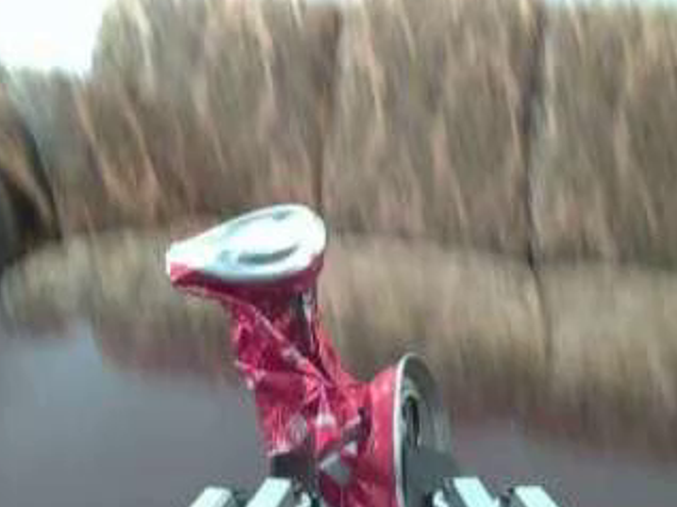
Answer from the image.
**Taking 4 m as the threshold, is the surface at 456,41 beyond it from the camera?
(A) Yes
(B) No**
B

**Give me the depth of the surface at 203,160.
(A) 2.6 m
(B) 1.3 m
(C) 1.9 m
(D) 1.0 m**
C

**what is distance of the surface at 222,171 to the camera
(A) 4.0 m
(B) 8.6 m
(C) 1.9 m**
C

**How much deeper does the surface at 607,24 sit in the image than the surface at 11,437?
(A) 3.9 m
(B) 2.5 m
(C) 1.6 m
(D) 1.0 m**
D

**Looking at this photo, what's the depth of the surface at 126,173?
(A) 1.6 m
(B) 5.0 m
(C) 2.9 m**
A

